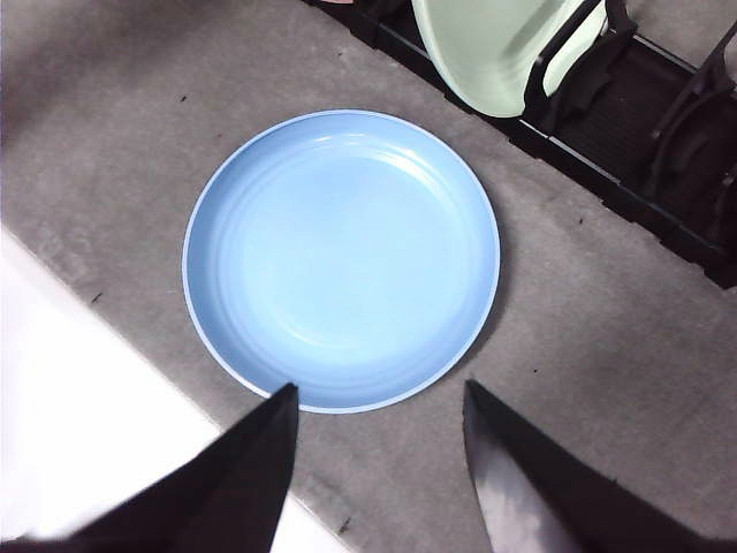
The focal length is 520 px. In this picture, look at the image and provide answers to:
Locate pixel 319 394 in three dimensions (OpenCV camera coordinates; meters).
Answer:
(-0.035, 0.073, 0.315)

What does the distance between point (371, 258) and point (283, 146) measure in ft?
0.333

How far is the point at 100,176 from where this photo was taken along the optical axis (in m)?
0.380

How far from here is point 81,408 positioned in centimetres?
33.5

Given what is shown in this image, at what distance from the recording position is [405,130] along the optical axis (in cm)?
35.5

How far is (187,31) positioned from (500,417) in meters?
0.420

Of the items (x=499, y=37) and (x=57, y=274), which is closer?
(x=499, y=37)

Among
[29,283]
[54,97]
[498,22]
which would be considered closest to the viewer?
[498,22]

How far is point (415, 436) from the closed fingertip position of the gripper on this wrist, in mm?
211

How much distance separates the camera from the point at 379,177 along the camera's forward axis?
0.364 metres

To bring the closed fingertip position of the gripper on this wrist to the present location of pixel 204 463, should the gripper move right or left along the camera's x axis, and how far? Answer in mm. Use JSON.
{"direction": "left", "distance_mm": 29}

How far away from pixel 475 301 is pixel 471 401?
0.222 meters

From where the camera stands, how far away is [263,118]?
1.273 ft

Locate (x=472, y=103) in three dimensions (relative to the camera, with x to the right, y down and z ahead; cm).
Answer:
(5.7, -10.4, 31.3)

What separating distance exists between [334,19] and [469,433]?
0.384 meters

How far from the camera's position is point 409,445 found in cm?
31.9

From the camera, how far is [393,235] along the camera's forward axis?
13.86 inches

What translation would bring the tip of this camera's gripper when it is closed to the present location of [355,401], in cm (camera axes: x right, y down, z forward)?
(-1.4, 4.6, 18.6)

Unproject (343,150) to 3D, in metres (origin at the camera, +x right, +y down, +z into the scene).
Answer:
(-0.024, -0.089, 0.369)

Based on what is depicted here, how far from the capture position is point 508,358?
331 millimetres

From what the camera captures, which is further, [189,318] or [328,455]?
[189,318]

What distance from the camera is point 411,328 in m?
0.334

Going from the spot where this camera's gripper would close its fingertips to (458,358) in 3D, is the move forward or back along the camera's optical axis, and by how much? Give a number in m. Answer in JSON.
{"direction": "forward", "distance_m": 0.185}

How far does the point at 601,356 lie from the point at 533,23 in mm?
226

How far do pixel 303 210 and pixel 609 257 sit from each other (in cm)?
20.9

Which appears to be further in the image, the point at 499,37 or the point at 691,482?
the point at 499,37

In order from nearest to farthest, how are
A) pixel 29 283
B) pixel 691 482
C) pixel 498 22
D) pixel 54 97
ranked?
pixel 691 482, pixel 498 22, pixel 29 283, pixel 54 97
